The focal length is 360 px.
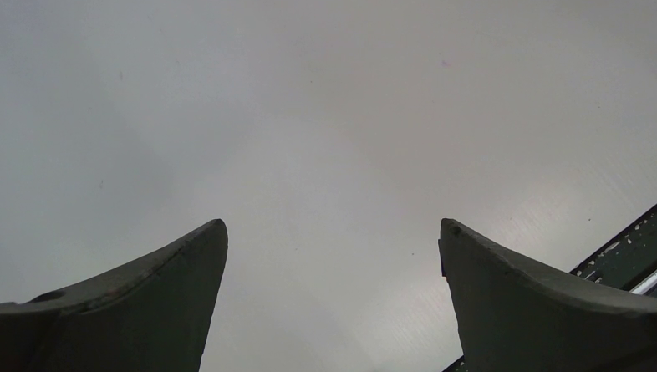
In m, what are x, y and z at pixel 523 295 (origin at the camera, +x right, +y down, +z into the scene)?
(0.045, 0.025, 0.081)

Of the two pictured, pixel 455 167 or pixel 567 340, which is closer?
pixel 567 340

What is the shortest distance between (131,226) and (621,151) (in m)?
0.531

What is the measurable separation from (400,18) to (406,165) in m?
0.162

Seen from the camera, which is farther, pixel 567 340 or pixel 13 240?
pixel 13 240

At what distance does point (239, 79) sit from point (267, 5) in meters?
0.089

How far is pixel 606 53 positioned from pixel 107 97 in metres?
0.549

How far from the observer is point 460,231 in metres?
0.124

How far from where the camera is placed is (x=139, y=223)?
380 mm

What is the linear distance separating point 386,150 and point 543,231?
188 mm

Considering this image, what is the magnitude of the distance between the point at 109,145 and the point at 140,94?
0.064 metres

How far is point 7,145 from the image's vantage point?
1.267ft

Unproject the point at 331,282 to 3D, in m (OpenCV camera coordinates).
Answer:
(0.003, 0.100, 0.374)

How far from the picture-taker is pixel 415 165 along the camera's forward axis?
381 mm

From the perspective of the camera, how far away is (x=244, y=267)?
14.80 inches

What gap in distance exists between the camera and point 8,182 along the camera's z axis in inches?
15.11

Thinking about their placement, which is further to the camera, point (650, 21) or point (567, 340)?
point (650, 21)

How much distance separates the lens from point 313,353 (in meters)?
0.370

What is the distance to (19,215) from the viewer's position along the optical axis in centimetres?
38.2

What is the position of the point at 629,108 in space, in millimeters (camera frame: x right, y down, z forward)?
(331, -85, 382)

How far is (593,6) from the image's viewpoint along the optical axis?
1.279ft
